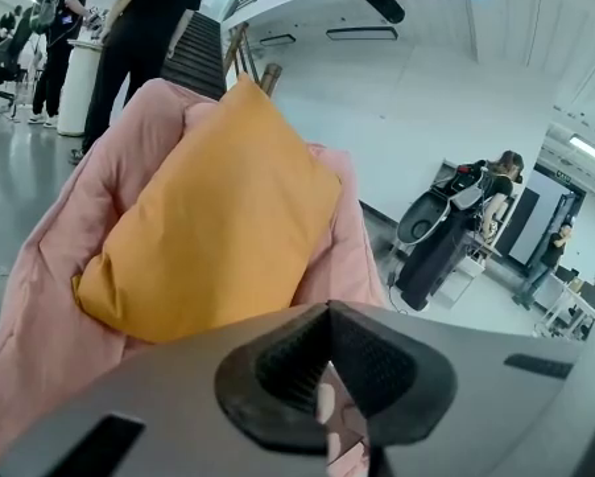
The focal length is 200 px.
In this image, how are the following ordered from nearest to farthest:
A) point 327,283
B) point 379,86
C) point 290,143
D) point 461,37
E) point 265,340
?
point 265,340 < point 290,143 < point 327,283 < point 461,37 < point 379,86

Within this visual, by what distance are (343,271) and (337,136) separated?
9.549 ft

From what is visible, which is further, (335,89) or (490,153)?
(335,89)

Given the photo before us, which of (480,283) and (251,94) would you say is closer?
(251,94)

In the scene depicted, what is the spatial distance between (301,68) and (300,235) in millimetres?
4260

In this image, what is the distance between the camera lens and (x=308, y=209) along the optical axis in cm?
40.8

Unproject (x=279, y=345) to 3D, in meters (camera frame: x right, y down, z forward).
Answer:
(-0.008, 0.043, 0.079)

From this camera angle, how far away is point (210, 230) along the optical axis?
28.7 centimetres

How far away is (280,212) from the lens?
36.1 cm

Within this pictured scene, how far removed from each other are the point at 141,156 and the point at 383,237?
2.572 m

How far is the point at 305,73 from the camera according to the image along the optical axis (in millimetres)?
3042

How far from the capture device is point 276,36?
2.921 m

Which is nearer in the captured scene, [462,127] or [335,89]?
[462,127]

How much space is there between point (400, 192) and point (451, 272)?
114.5 centimetres

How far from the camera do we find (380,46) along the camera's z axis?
2.016 meters

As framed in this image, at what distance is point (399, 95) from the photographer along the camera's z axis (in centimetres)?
203.4

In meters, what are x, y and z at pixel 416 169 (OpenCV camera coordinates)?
(1.445, -0.809, 2.076)

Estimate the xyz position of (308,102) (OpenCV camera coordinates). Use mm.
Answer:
(142, -2443, 3096)

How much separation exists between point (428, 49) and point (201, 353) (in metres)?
3.419

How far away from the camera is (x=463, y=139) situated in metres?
1.625

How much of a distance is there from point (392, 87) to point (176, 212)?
3071mm

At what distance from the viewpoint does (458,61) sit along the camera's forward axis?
1390 millimetres

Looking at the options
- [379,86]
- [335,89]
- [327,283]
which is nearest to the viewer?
[327,283]
